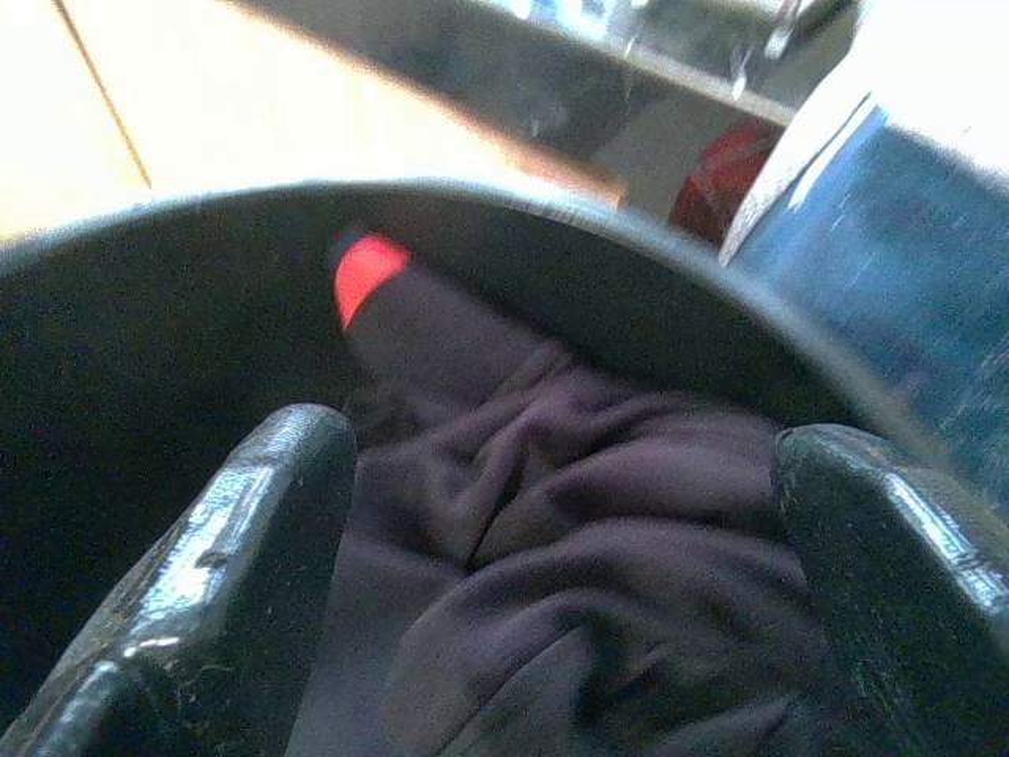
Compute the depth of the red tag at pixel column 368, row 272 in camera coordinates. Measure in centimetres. 22.0 cm
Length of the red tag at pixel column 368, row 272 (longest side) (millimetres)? 29 mm
